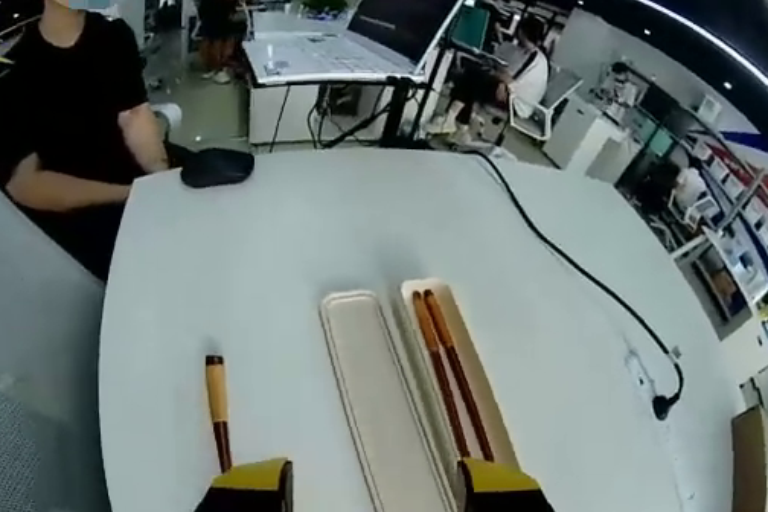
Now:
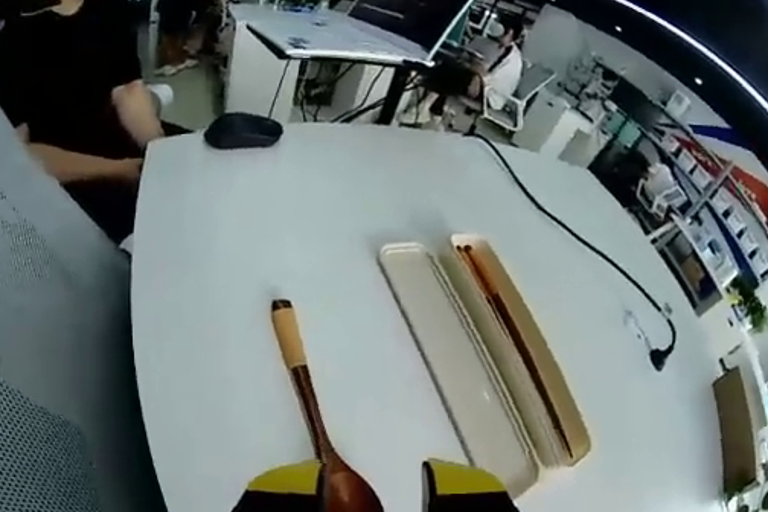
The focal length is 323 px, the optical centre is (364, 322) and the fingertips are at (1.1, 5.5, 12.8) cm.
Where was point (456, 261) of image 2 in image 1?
[403, 311]
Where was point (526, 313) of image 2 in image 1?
[478, 366]
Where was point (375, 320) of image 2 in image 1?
[306, 375]
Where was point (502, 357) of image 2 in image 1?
[436, 417]
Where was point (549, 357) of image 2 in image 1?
[497, 418]
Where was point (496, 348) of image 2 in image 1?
[432, 406]
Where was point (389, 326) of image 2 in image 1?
[319, 382]
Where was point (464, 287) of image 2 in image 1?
[409, 339]
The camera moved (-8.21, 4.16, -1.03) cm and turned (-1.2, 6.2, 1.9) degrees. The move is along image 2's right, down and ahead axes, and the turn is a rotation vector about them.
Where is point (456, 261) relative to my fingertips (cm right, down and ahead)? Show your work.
Same point in image 1: (403, 311)
Lens distortion: small
Corrected for the turn = (403, 311) rotated by (1.2, -6.2, -1.9) degrees = (367, 304)
Shift in x = 367 − 456 = -89 px
Pixels from centre = 367 − 364 = 3 px
Depth = (focal length × move right − pixels from centre × move ahead) / shift = (323 × (-8.21) − 3 × (-1.03)) / (-89) = (-2651.83 − (-3.09)) / (-89) = -2648.74 / (-89) = 29.8 cm
Right of the camera ≈ 8.8 cm
Down from the camera ≈ -5.9 cm
From the fingertips = (right, down, depth) − fingertips = (8.8, -5.9, 29.8) − (1.1, 5.5, 12.8) = (7.7, -11.4, 17.0) cm
Between the fingers? no
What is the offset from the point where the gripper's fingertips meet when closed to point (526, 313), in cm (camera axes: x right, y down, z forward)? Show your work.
Same point in image 1: (478, 366)
Lens distortion: too large to triangulate
Depth ≈ 27.7 cm
Right of the camera ≈ 15.2 cm
Down from the camera ≈ -0.9 cm
From the fingertips = (right, down, depth) − fingertips = (15.2, -0.9, 27.7) − (1.1, 5.5, 12.8) = (14.1, -6.4, 14.9) cm
Between the fingers? no
